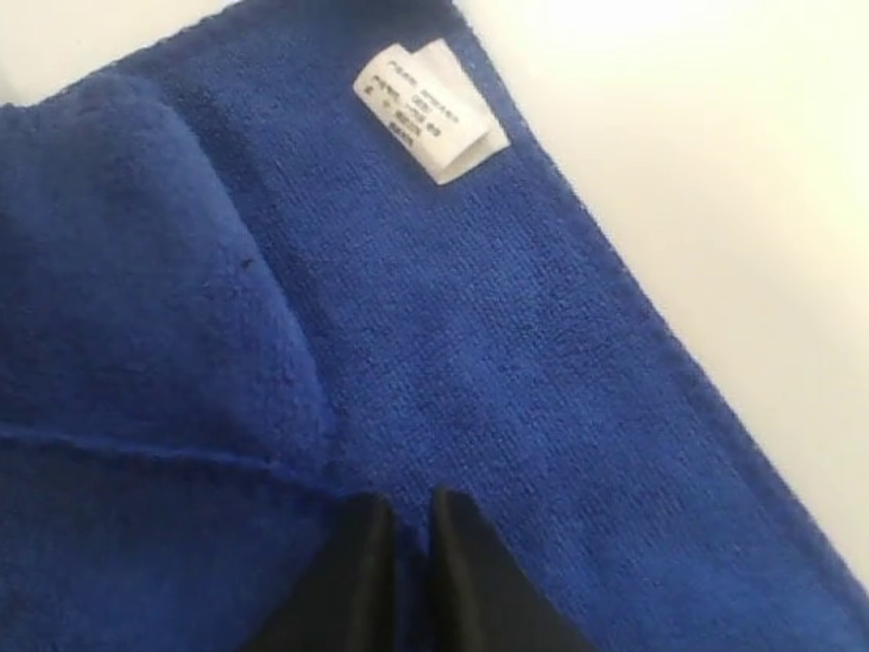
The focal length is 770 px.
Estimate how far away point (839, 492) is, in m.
0.13
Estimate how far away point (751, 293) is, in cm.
14.0
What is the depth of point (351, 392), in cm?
12.9
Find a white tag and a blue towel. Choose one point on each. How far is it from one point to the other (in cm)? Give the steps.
White tag: pixel (449, 129), depth ≈ 13.8 cm
Blue towel: pixel (200, 314), depth ≈ 12.7 cm
Gap in the image plane ≈ 5.3 cm
Depth gap = 13.8 − 12.7 = 1.1 cm
Distance = √(gap in the image plane² + depth gap²) = √(5.3² + 1.1²) = 5.4 cm
